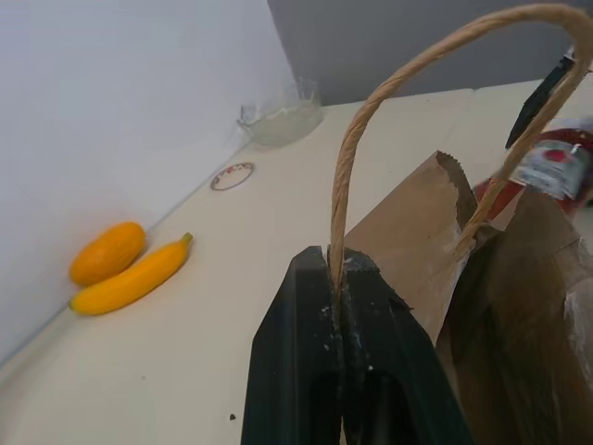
Range to the point at (x=314, y=330)?
(A) 6.3 centimetres (B) 4.3 centimetres (C) 13.1 centimetres (D) 9.1 centimetres
(A) 6.3 centimetres
Tell me how far it is between the point at (x=568, y=133) and the point at (x=247, y=186).
(A) 25.9 centimetres (B) 42.6 centimetres
(B) 42.6 centimetres
Assess if the point at (x=105, y=247) is at a larger distance from the camera than the point at (x=568, y=133).
(A) No (B) Yes
(B) Yes
Camera-to-point at (x=314, y=267) range?
(A) 7.7 centimetres (B) 16.1 centimetres
(A) 7.7 centimetres
how far away is the point at (x=105, y=247) from the point at (x=178, y=234)
(A) 21.9 centimetres (B) 10.3 centimetres (C) 4.9 centimetres (D) 46.6 centimetres
(B) 10.3 centimetres
How far is the point at (x=178, y=234) from me, looking through this camera?
(A) 56.1 centimetres (B) 11.3 centimetres (C) 32.9 centimetres (D) 19.3 centimetres
(A) 56.1 centimetres
